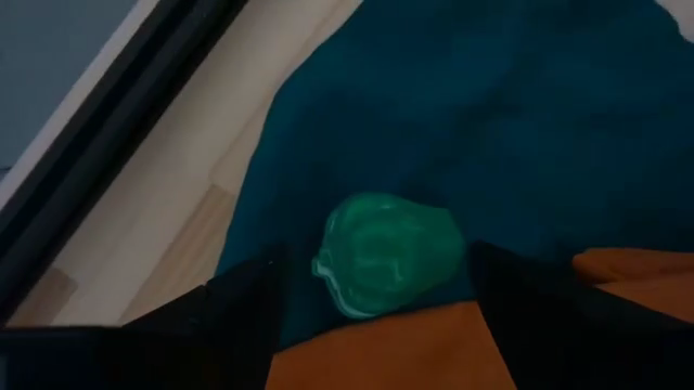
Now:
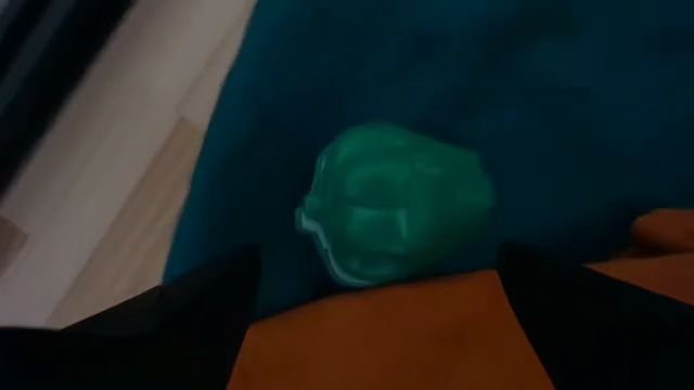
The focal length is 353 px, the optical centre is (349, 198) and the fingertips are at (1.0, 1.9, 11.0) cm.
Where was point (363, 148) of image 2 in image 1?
[363, 210]
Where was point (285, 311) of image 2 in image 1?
[302, 342]
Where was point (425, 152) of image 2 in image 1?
[410, 214]
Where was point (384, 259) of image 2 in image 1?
[380, 297]
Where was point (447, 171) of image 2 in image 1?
[427, 226]
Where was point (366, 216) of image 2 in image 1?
[366, 264]
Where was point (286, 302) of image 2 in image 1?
[303, 335]
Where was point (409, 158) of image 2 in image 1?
[398, 217]
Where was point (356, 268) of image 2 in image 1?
[359, 304]
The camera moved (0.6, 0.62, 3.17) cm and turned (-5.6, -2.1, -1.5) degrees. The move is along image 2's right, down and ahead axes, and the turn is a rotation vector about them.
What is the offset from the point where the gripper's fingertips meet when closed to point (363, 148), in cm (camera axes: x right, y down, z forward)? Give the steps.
Same point in image 1: (363, 210)
Lens distortion: small
Corrected for the turn = (363, 210) rotated by (5.6, 2.1, 1.5) degrees = (376, 176)
Parallax in y = 176 - 148 = 28 px
Pixels from centre = 176 - 198 = -22 px
Depth = (focal length * move down - pixels from centre * move ahead) / parallax = (353 * 0.62 - (-22) * 3.17) / 28 = (218.86 - (-69.74)) / 28 = 288.6 / 28 = 10.3 cm
Right of the camera = (x - centre x) * depth / focal length = (363 - 349) * 10.3 / 353 = 0.4 cm
Down from the camera = (y - centre y) * depth / focal length = (148 - 198) * 10.3 / 353 = -1.5 cm
Offset = (right, down, depth) - fingertips = (0.4, -1.5, 10.3) - (1.0, 1.9, 11.0) = (-0.6, -3.4, -0.7) cm
Between the fingers? no
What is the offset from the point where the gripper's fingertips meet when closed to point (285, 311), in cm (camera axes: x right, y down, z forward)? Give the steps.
Same point in image 1: (302, 342)
Lens distortion: small
Corrected for the turn = (302, 342) rotated by (5.6, 2.1, 1.5) degrees = (313, 302)
Parallax in x = 313 - 285 = 28 px
Pixels from centre = 313 - 349 = -36 px
Depth = (focal length * move right - pixels from centre * move ahead) / parallax = (353 * 0.6 - (-36) * 3.17) / 28 = (211.8 - (-114.12)) / 28 = 325.92 / 28 = 11.6 cm
Right of the camera = (x - centre x) * depth / focal length = (285 - 349) * 11.6 / 353 = -2.1 cm
Down from the camera = (y - centre y) * depth / focal length = (311 - 198) * 11.6 / 353 = 3.7 cm
Offset = (right, down, depth) - fingertips = (-2.1, 3.7, 11.6) - (1.0, 1.9, 11.0) = (-3.1, 1.8, 0.6) cm
Between the fingers? no
